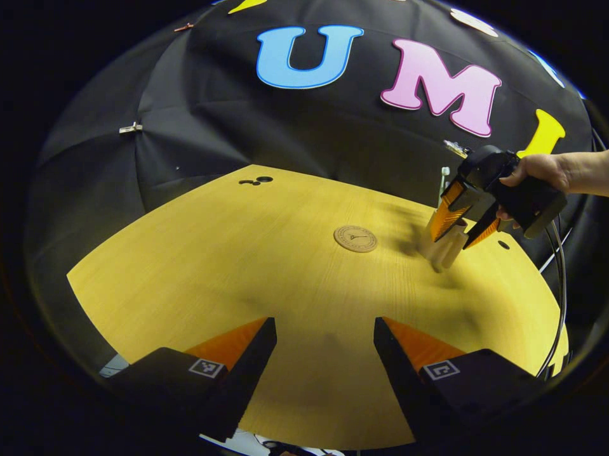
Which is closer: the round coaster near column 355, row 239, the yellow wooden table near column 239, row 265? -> yellow wooden table
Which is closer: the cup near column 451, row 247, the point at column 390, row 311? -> point at column 390, row 311
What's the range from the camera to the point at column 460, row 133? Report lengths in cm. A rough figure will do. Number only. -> 40
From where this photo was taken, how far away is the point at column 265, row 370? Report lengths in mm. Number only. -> 158
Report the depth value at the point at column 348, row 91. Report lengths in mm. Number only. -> 440
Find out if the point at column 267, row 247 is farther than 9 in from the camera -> yes
